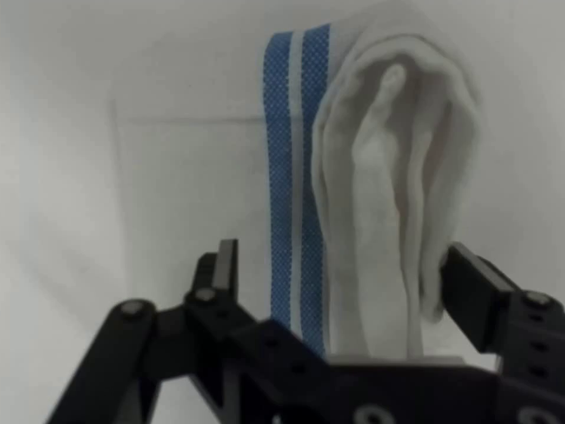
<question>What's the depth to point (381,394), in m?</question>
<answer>It's 0.080 m away.</answer>
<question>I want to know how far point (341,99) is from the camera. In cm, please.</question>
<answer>Its depth is about 16.9 cm.</answer>
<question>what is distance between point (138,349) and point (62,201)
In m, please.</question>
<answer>roughly 0.149 m</answer>
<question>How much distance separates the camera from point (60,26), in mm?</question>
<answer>Somewhere near 198 mm.</answer>
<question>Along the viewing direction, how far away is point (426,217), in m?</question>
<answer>About 0.170 m from the camera.</answer>
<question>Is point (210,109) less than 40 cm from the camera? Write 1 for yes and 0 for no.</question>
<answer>1</answer>
